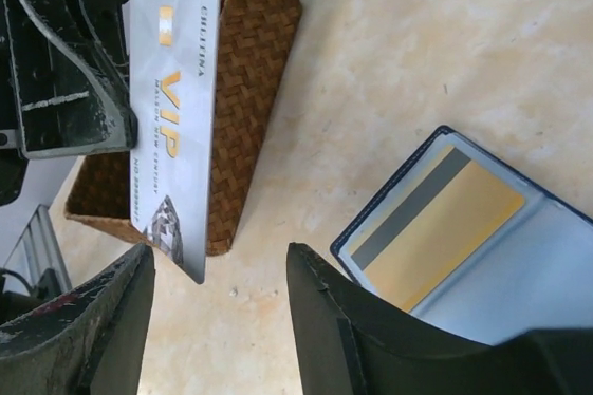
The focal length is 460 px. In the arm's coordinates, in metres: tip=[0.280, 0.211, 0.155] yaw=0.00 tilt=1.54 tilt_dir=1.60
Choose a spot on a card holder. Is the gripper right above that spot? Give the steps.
Card holder: pixel (570, 280)
Spot straight below the gripper: (222, 250)
Error right in the picture ≈ 0.073 m
Error up in the picture ≈ 0.009 m, after correcting for the viewing angle (in raw pixels, the point is below the landing spot)
Picture right, in the arm's axes = (cos(yaw), sin(yaw)) = (cos(0.00), sin(0.00)) = (1.000, 0.000)
Picture up, in the arm's axes = (-sin(yaw), cos(yaw)) = (0.000, 1.000)
Move = error right · picture right + error up · picture up = 0.073 · (1.000, 0.000) + 0.009 · (0.000, 1.000) = (0.073, 0.009) m
Goal = tip + move = (0.280, 0.211) + (0.073, 0.009) = (0.353, 0.220) m
Length of the move = √(0.073² + 0.009²) = 0.074 m
Lined up (within 0.02 m)? 0.074 ≥ 0.02, so no
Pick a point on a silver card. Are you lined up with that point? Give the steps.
Silver card: pixel (173, 111)
Spot straight below the gripper: (222, 250)
Error right in the picture ≈ 0.013 m, after correcting for the viewing angle (in raw pixels, the point is left of the landing spot)
Error up in the picture ≈ 0.028 m
Picture right, in the arm's axes = (cos(yaw), sin(yaw)) = (cos(0.00), sin(0.00)) = (1.000, 0.000)
Picture up, in the arm's axes = (-sin(yaw), cos(yaw)) = (0.000, 1.000)
Move = error right · picture right + error up · picture up = 0.013 · (1.000, 0.000) + 0.028 · (0.000, 1.000) = (0.013, 0.028) m
Goal = tip + move = (0.280, 0.211) + (0.013, 0.028) = (0.293, 0.239) m
Length of the move = √(0.013² + 0.028²) = 0.031 m
Lined up (within 0.02 m)? 0.031 ≥ 0.02, so no
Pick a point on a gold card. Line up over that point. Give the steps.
Gold card: pixel (447, 232)
Spot straight below the gripper: (222, 250)
Error right in the picture ≈ 0.032 m
Error up in the picture ≈ 0.050 m
Picture right, in the arm's axes = (cos(yaw), sin(yaw)) = (cos(0.00), sin(0.00)) = (1.000, 0.000)
Picture up, in the arm's axes = (-sin(yaw), cos(yaw)) = (0.000, 1.000)
Move = error right · picture right + error up · picture up = 0.032 · (1.000, 0.000) + 0.050 · (0.000, 1.000) = (0.032, 0.050) m
Goal = tip + move = (0.280, 0.211) + (0.032, 0.050) = (0.312, 0.261) m
Length of the move = √(0.032² + 0.050²) = 0.059 m
Lined up before moving (within 0.02 m)? 0.059 ≥ 0.02, so no
